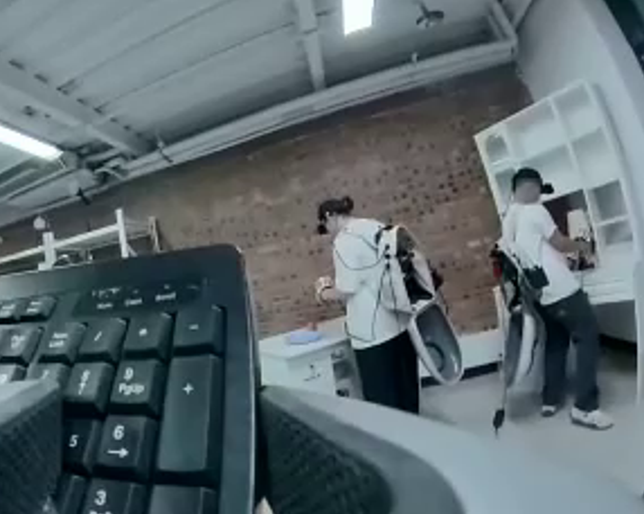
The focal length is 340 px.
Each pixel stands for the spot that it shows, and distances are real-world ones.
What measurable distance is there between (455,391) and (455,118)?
228.5cm

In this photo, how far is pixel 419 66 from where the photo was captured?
9.039ft

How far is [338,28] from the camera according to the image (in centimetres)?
246.4

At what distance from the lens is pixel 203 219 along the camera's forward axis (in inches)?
127.12

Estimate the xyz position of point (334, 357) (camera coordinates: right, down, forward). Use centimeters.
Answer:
(10.5, 67.8, 243.0)

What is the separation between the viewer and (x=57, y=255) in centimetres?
298.7

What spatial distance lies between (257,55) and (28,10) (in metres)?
1.757

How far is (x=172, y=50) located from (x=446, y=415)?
3282mm

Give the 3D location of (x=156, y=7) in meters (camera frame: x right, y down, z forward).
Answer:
(-0.863, -1.532, 1.578)

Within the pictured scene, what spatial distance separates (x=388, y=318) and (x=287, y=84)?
2320 millimetres

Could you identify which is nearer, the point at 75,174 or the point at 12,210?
the point at 75,174

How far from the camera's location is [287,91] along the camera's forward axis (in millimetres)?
3209

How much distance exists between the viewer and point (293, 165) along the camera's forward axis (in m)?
3.216

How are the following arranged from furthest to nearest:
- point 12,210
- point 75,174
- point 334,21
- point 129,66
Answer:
point 12,210 → point 75,174 → point 334,21 → point 129,66

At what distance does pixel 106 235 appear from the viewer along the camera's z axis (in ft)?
8.937

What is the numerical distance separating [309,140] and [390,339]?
1981 mm

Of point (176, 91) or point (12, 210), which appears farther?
point (12, 210)

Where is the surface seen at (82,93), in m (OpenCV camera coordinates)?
(-1.784, -1.320, 2.014)

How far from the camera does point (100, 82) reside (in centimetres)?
199.5

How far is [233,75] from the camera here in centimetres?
263.1

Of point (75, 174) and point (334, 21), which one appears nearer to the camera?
point (334, 21)

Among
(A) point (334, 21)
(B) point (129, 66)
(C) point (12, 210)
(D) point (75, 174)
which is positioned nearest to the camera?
(B) point (129, 66)

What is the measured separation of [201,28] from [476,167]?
257.3cm
